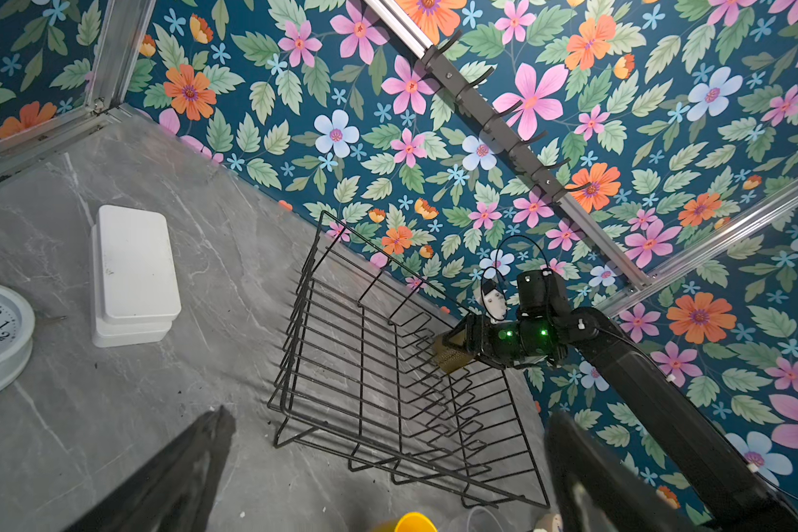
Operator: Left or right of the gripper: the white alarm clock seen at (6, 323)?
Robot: left
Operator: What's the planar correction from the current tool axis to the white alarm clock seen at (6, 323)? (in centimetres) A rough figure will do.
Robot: Shift 31 centimetres left and 8 centimetres down.
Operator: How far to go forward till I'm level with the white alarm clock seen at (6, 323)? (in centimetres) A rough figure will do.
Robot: Around 15 centimetres forward.
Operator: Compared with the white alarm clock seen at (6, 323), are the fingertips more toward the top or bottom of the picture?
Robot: The fingertips are closer to the bottom edge than the white alarm clock seen at (6, 323).
